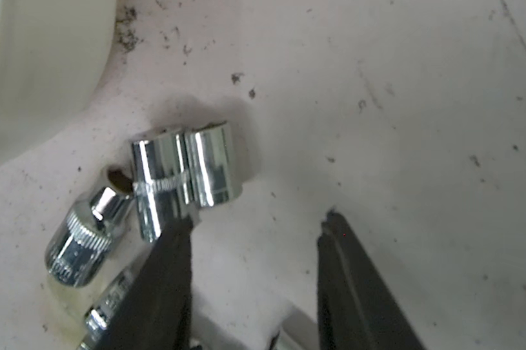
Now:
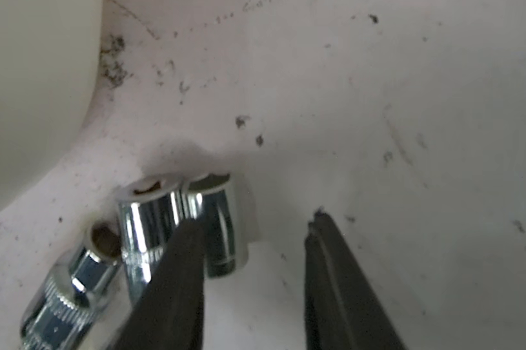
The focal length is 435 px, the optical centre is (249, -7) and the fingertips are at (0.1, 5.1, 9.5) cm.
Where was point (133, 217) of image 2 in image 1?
[141, 153]
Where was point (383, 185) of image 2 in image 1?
[358, 128]
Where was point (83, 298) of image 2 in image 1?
[102, 225]
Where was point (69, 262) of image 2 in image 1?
[88, 198]
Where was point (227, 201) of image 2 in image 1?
[224, 143]
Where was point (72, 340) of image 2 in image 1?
[90, 266]
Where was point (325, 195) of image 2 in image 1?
[309, 139]
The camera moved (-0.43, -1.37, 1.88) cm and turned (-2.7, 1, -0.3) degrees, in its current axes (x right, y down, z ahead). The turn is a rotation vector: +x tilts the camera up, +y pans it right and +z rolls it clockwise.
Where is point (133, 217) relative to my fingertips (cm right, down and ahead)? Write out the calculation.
In image 1: (141, 153)
Lens distortion: small
Corrected for the turn = (141, 153) rotated by (2.7, -1, 0.3) degrees = (134, 130)
Disparity in y = 130 − 217 = -87 px
Pixels from centre = 130 − (-7) = 137 px
Depth = (focal length × move down − pixels from centre × move ahead) / disparity = (435 × (-1.37) − 137 × 1.88) / (-87) = (-595.95 − 257.56) / (-87) = -853.51 / (-87) = 9.8 cm
Right of the camera ≈ -2.6 cm
Down from the camera ≈ 4.7 cm
Offset = (right, down, depth) − fingertips = (-2.6, 4.7, 9.8) − (0.1, 5.1, 9.5) = (-2.7, -0.4, 0.3) cm
Would closing now pinch that exact spot? maybe
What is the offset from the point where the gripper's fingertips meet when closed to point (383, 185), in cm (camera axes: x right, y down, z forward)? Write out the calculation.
In image 1: (358, 128)
Lens distortion: small
Corrected for the turn = (358, 128) rotated by (2.7, -1, 0.3) degrees = (348, 106)
Disparity in y = 106 − 185 = -79 px
Pixels from centre = 106 − (-7) = 113 px
Depth = (focal length × move down − pixels from centre × move ahead) / disparity = (435 × (-1.37) − 113 × 1.88) / (-79) = (-595.95 − 212.44) / (-79) = -808.39 / (-79) = 10.2 cm
Right of the camera ≈ 3.1 cm
Down from the camera ≈ 4.2 cm
Offset = (right, down, depth) − fingertips = (3.1, 4.2, 10.2) − (0.1, 5.1, 9.5) = (3.0, -0.9, 0.7) cm
Would closing now pinch that exact spot? maybe
